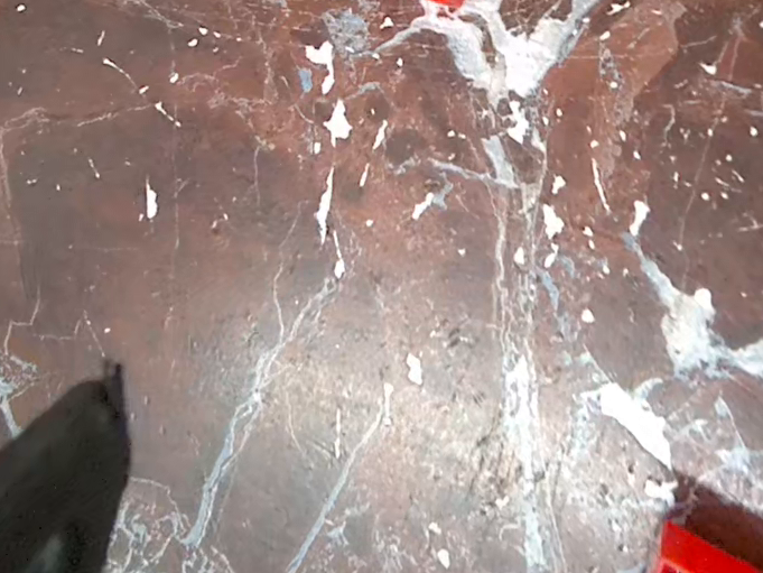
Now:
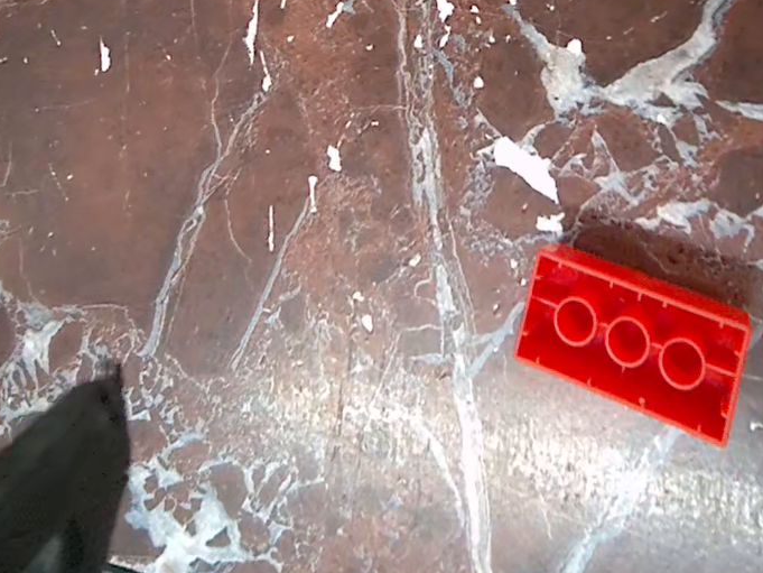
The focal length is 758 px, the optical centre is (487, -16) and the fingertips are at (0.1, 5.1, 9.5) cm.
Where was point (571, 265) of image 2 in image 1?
out of view
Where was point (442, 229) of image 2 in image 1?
[535, 473]
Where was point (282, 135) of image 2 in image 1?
[356, 331]
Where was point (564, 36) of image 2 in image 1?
[691, 282]
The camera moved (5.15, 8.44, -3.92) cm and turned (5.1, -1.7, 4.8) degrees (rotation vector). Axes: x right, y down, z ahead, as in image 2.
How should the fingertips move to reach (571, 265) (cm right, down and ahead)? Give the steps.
In image 1: out of view, so can't triangulate
Estimated depth ≈ 23.0 cm
Right of the camera ≈ 2.6 cm
Down from the camera ≈ 8.0 cm
Offset = (right, down, depth) - fingertips = (2.6, 8.0, 23.0) - (0.1, 5.1, 9.5) = (2.5, 2.9, 13.5) cm
Is that point where the fingertips would close? no
